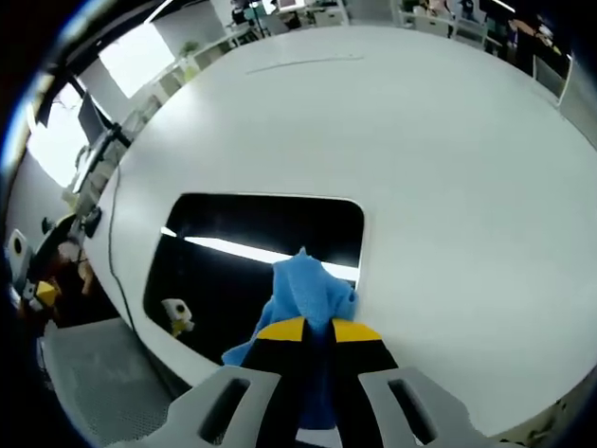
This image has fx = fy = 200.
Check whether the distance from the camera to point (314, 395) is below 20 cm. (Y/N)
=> Y
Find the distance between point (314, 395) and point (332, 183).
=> 16.2 cm
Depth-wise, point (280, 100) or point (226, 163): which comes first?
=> point (226, 163)
